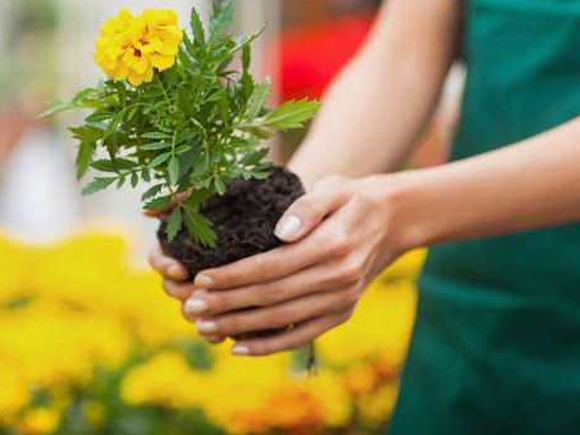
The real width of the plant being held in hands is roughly 15.7 centimeters.
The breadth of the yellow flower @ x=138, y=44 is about 5.5 centimeters.
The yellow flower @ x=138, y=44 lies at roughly 107.3 centimeters from the camera.
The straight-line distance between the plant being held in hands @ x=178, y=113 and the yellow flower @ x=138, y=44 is 5.5 centimeters.
